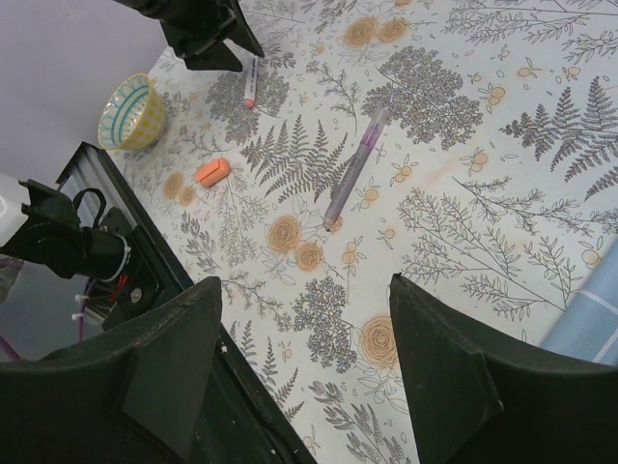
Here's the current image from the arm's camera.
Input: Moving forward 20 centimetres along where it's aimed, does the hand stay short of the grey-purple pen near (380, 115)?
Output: yes
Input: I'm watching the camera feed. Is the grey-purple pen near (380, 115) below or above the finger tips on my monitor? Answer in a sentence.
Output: In the picture, the grey-purple pen near (380, 115) is above the finger tips.
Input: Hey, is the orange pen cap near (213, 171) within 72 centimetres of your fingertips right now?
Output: yes
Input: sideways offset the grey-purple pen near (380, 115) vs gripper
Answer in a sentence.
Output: To be in line with the grey-purple pen near (380, 115), the fingertips should slide 6.9 centimetres right.
